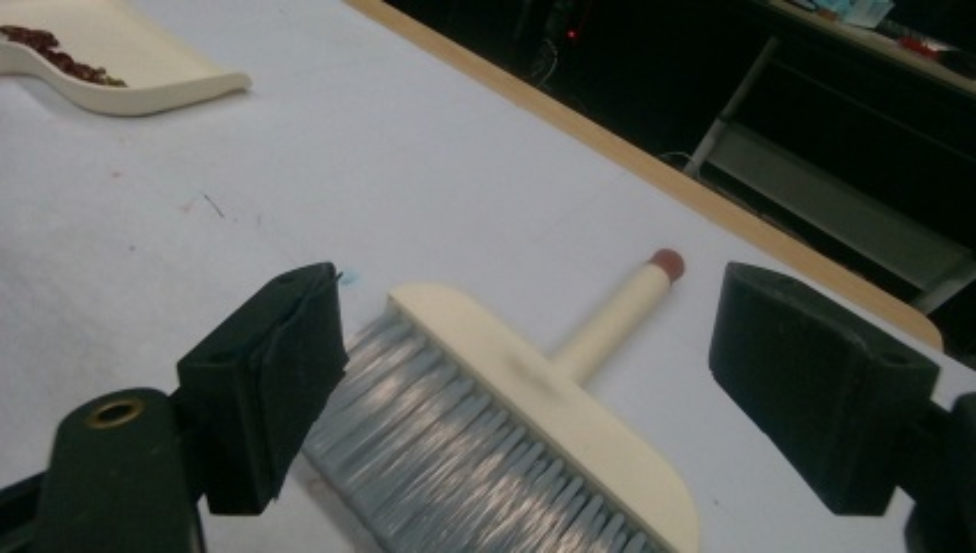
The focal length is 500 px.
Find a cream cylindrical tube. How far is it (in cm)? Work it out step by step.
Position in the image: (624, 309)
Endpoints: (606, 302), (634, 329)
Size in pixels = √((634 - 606)² + (329 - 302)²) = 39 px
Physical size ≈ 2.1 cm
Depth = focal length × physical size / size in pixels = 500 × 2.1 / 39 = 26.9 cm
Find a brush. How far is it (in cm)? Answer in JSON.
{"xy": [475, 457], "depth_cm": 19.1}
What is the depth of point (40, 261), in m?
0.216
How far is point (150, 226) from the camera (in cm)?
24.7
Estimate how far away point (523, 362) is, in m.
0.218
